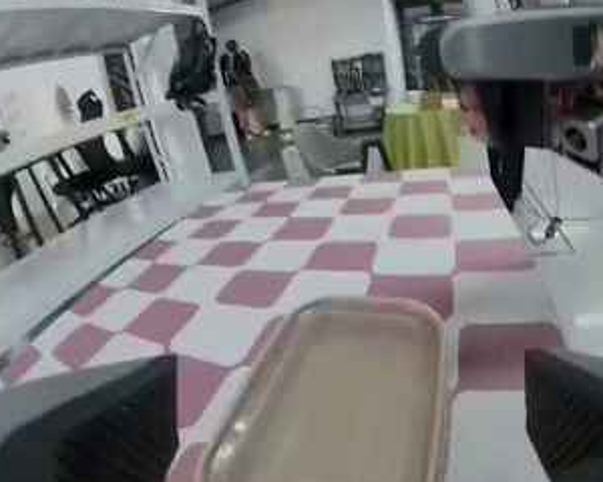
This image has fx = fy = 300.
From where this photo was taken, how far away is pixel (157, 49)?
164.6 cm or so.
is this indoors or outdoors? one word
indoors
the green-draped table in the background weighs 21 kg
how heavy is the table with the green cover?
21 kg
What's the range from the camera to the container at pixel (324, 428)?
Maybe 19.5 cm.
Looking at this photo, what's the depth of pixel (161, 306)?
Looks like 38.7 cm.
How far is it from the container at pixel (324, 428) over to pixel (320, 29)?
Looks like 594.1 cm.
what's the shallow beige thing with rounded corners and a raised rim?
a tray
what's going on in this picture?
an empty beige tray sits on a pink and white checkered cloth between gripper fingers, with chairs and equipment in the room behind.
